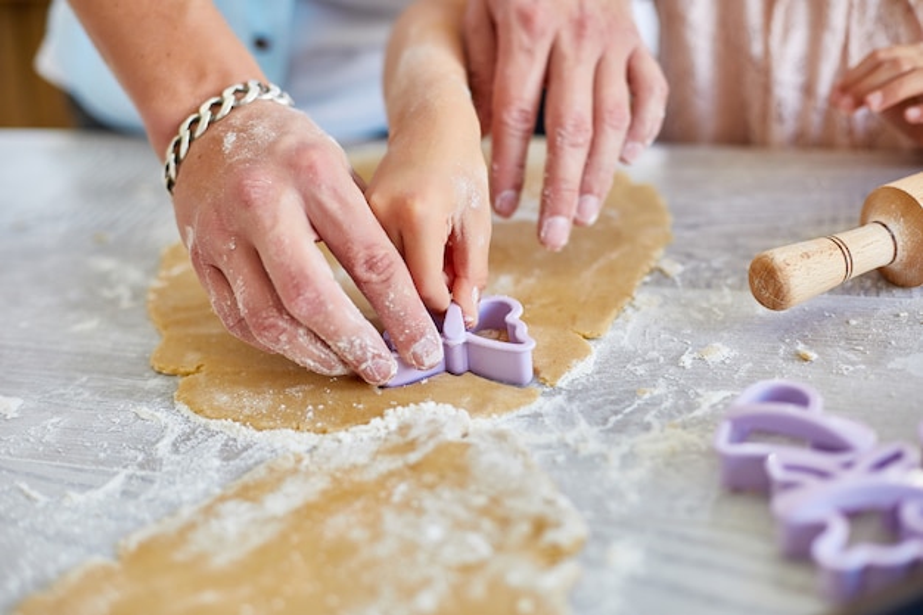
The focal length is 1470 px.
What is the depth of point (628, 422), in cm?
74.8
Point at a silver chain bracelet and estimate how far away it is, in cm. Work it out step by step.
Position in the image: (211, 117)
Edges: (164, 161), (274, 84)
Size in the image = √((274 − 164)² + (161 − 84)²) = 134 px
True size ≈ 7.7 cm
Depth = focal length × true size / size in the image = 1470 × 7.7 / 134 = 84.5 cm
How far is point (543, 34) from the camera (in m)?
0.92
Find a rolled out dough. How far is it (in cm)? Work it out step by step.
Position in the image: (516, 270)
Edges: (180, 385), (658, 257)
Size in the image = √((658 − 180)² + (385 − 257)²) = 495 px
True size ≈ 28.9 cm
Depth = focal length × true size / size in the image = 1470 × 28.9 / 495 = 85.8 cm
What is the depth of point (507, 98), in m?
0.92
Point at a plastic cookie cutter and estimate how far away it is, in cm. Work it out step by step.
Position in the image: (780, 424)
Edges: (715, 443), (869, 428)
Size in the image = √((869 − 715)² + (443 − 428)²) = 155 px
True size ≈ 7.4 cm
Depth = focal length × true size / size in the image = 1470 × 7.4 / 155 = 70.2 cm
